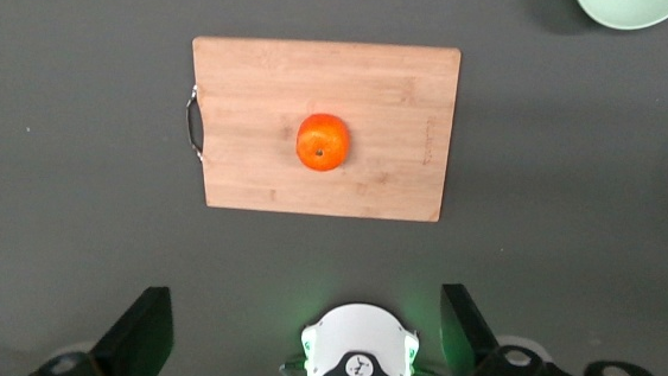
In the gripper's camera frame: up or down to point at the orange located at (324, 135)? -> up
